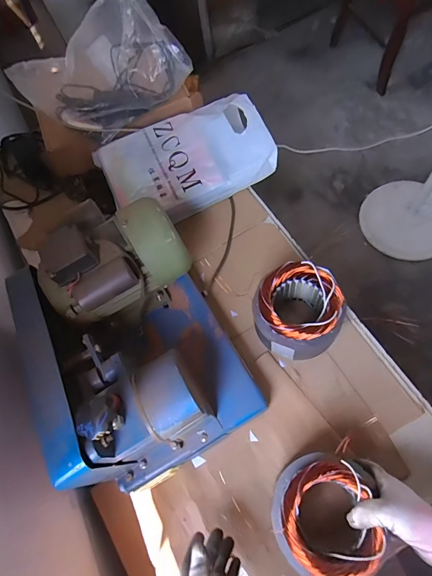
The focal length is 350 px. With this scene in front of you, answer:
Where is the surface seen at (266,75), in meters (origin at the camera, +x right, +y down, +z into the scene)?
(0.277, -1.176, 1.960)

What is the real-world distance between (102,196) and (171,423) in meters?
0.58

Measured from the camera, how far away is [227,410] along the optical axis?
0.58 metres

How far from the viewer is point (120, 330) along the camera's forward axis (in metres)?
0.66

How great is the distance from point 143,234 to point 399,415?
1.703ft

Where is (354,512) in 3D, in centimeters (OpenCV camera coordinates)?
(17.1, 27.6, 43.7)

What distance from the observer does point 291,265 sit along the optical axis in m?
0.58

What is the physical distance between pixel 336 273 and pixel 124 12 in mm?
1124

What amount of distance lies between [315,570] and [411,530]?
12.5 cm

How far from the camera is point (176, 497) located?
1.950ft

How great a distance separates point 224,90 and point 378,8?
809 mm

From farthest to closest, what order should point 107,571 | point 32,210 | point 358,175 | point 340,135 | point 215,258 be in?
1. point 340,135
2. point 358,175
3. point 32,210
4. point 215,258
5. point 107,571

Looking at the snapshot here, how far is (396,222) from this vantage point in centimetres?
156.6

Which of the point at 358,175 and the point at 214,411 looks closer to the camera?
the point at 214,411

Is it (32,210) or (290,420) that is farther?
(32,210)

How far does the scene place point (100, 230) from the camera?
0.58 metres

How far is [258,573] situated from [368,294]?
105.9 centimetres

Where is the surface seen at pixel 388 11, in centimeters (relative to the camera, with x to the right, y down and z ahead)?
(80.1, -128.6, 165.0)

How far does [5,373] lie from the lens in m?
0.59

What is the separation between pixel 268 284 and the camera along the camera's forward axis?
0.57 meters

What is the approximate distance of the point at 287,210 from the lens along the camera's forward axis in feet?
5.24

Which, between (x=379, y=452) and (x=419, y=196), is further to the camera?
(x=419, y=196)

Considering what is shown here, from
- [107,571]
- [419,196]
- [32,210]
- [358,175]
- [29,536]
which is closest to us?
[29,536]
